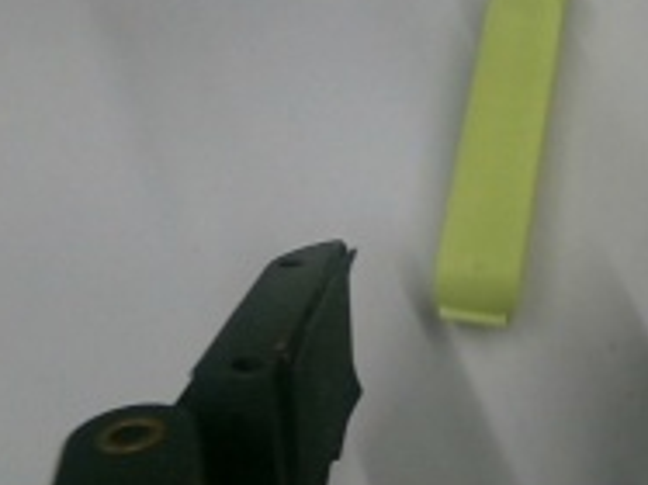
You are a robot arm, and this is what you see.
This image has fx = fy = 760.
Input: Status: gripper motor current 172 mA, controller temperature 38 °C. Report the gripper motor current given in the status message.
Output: 172 mA
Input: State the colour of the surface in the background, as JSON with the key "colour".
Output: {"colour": "light grey"}
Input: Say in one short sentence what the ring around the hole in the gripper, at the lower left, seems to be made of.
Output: It seems to be made of a brass-coloured metal.
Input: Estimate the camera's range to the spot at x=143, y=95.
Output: Approximately 14.7 cm.
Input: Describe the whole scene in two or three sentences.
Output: A long, flat yellow-green strip or bar lies on a plain pale grey surface at the upper right, running out of the top of the view. A dark, angular gripper finger reaches in from the bottom left. The picture is slightly blurry, with soft shadows on the surface.
